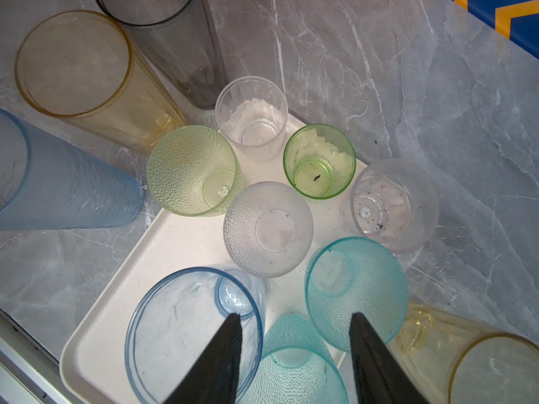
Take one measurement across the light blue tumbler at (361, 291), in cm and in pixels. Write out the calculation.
True span ~ 7.8 cm
Edges: (306, 304), (405, 282)
Span in the image = sqrt((405 - 306)**2 + (304 - 282)**2) = 101 px
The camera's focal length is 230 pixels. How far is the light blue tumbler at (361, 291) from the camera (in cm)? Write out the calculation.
Distance = focal length * true span / span in the image = 230 * 7.8 / 101 = 17.8 cm
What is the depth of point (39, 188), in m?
0.162
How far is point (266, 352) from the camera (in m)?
0.162
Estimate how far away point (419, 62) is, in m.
0.346
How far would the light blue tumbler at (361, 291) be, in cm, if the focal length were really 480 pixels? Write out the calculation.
Distance = focal length * true span / span in the image = 480 * 7.8 / 101 = 37.1 cm
